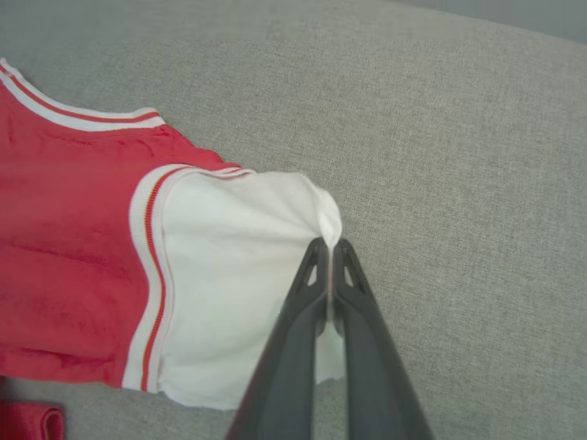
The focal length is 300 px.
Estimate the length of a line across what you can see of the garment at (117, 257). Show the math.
True size ≈ 17.1 cm
Edge pixels: (98, 380), (141, 109)
Size in pixels = √((141 − 98)² + (380 − 109)²) = 274 px
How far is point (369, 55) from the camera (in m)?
0.226
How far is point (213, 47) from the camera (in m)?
0.229
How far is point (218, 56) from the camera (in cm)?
22.6
